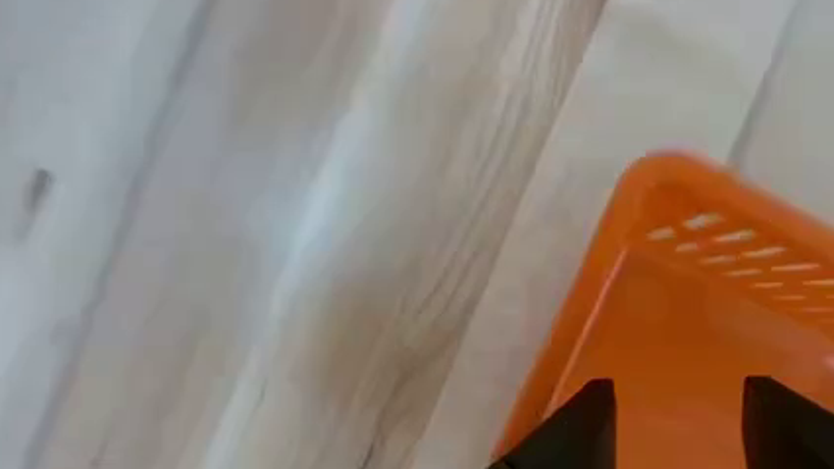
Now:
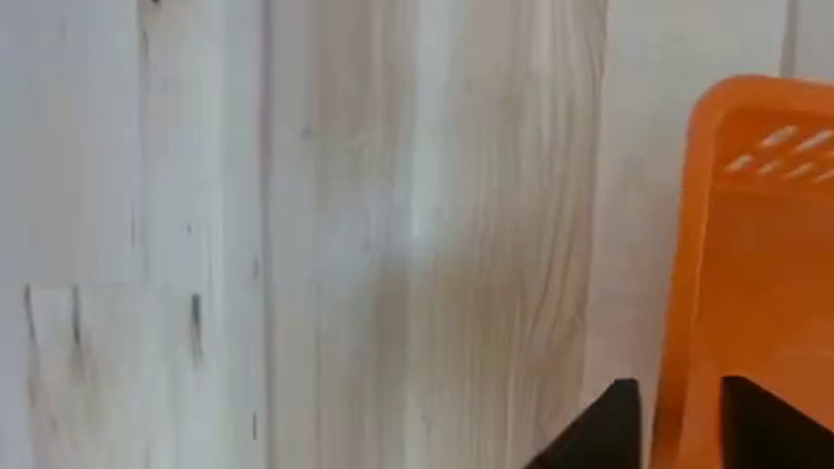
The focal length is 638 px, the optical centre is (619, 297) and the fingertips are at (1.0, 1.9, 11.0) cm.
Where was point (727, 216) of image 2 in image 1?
[636, 279]
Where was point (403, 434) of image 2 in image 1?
[214, 431]
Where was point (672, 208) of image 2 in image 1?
[580, 250]
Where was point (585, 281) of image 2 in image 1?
[478, 294]
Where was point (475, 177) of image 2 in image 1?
[399, 159]
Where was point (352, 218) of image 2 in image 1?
[251, 188]
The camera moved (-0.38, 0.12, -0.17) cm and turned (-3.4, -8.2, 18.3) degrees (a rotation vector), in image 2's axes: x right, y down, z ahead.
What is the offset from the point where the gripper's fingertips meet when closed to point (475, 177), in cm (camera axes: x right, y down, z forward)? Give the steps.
Same point in image 1: (399, 159)
Lens distortion: small
Without the rotation = (399, 159) rotated by (3.4, 8.2, -18.3) degrees = (457, 186)
Disparity in x = 457 - 475 = -18 px
Pixels from centre = 457 - 619 = -162 px
Depth = (focal length × move right - pixels from centre × move ahead) / disparity = (638 × (-0.38) - (-162) × (-0.17)) / (-18) = (-242.44 - 27.54) / (-18) = -269.98 / (-18) = 15.0 cm
Right of the camera = (x - centre x) × depth / focal length = (475 - 619) × 15.0 / 638 = -3.4 cm
Down from the camera = (y - centre y) × depth / focal length = (177 - 297) × 15.0 / 638 = -2.8 cm
Offset = (right, down, depth) - fingertips = (-3.4, -2.8, 15.0) - (1.0, 1.9, 11.0) = (-4.4, -4.7, 4.0) cm
Between the fingers? no
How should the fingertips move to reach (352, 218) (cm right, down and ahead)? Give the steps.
Same point in image 1: (251, 188)
Lens distortion: too large to triangulate
Estimated depth ≈ 14.9 cm
Right of the camera = (x - centre x) × depth / focal length = (352 - 619) × 14.9 / 638 = -6.2 cm
Down from the camera = (y - centre y) × depth / focal length = (218 - 297) × 14.9 / 638 = -1.8 cm
Offset = (right, down, depth) - fingertips = (-6.2, -1.8, 14.9) - (1.0, 1.9, 11.0) = (-7.2, -3.7, 3.9) cm
Between the fingers? no
